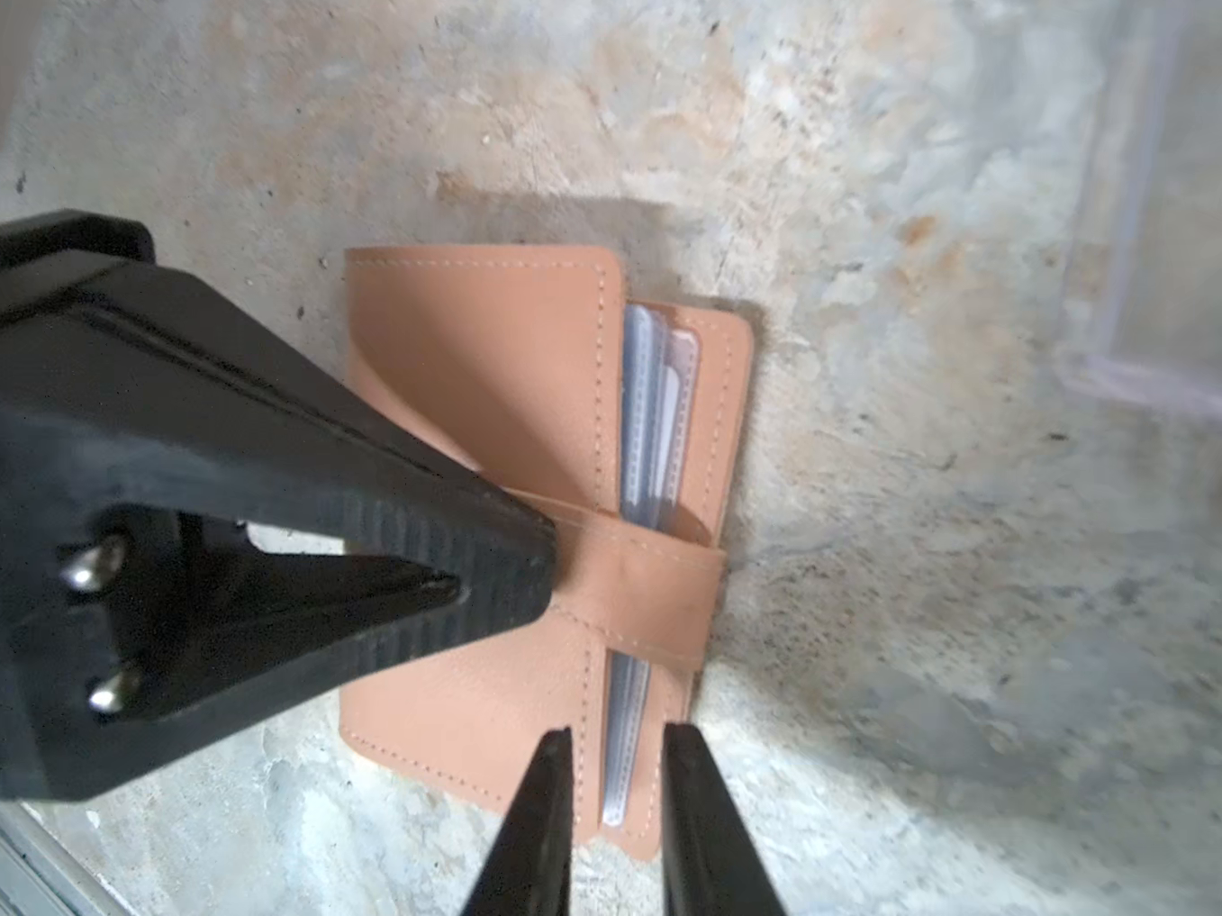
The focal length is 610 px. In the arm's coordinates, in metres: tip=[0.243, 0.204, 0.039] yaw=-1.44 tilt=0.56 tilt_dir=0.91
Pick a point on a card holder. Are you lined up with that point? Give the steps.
Card holder: at (475, 377)
Where the gripper would land: (678, 677)
Error right in the picture ~ -0.043 m
Error up in the picture ~ 0.054 m
Picture right, in the arm's axes = (cos(yaw), sin(yaw)) = (cos(-1.44), sin(-1.44)) = (0.130, -0.991)
Picture up, in the arm's axes = (-sin(yaw), cos(yaw)) = (0.991, 0.130)
Move = error right * picture right + error up * picture up = -0.043 * (0.130, -0.991) + 0.054 * (0.991, 0.130) = (0.048, 0.050) m
New position = tip + move = (0.243, 0.204) + (0.048, 0.050) = (0.291, 0.254) m
Length of the move = sqrt(0.048**2 + 0.050**2) = 0.069 m
Lined up (within 0.02 m)? 0.069 >= 0.02, so no
